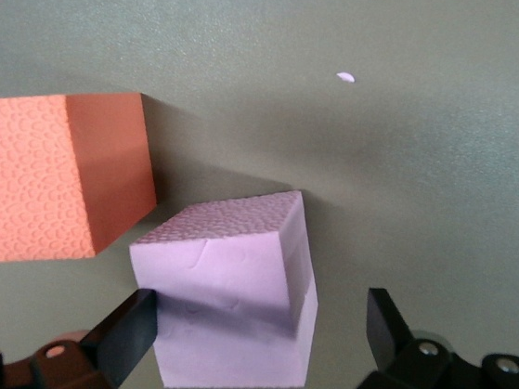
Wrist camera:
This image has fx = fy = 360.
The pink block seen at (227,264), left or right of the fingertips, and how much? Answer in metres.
left by 0.011 m
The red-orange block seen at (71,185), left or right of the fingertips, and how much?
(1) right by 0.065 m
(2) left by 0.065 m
(2) left by 0.065 m
